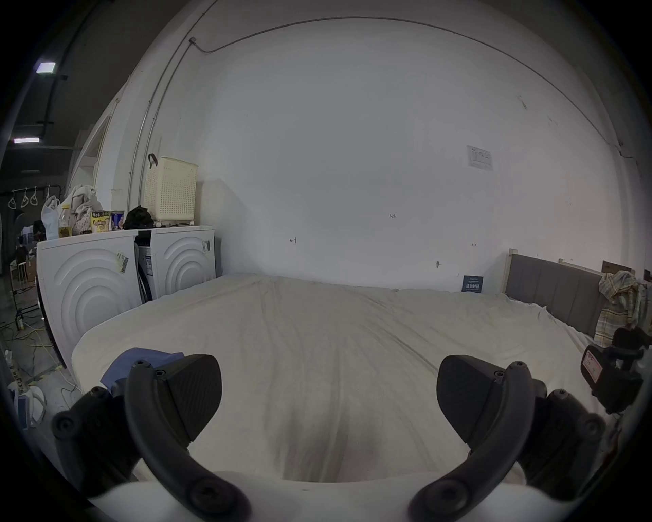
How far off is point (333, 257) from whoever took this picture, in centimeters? 125.8cm or so.
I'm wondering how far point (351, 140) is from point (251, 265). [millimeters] It's about 1131mm.
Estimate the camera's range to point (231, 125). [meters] Around 1.231m.
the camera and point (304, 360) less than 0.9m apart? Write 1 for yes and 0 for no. 1
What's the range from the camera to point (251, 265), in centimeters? Maybe 137.7cm.
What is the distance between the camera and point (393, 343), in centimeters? Somewhere near 54.3cm.
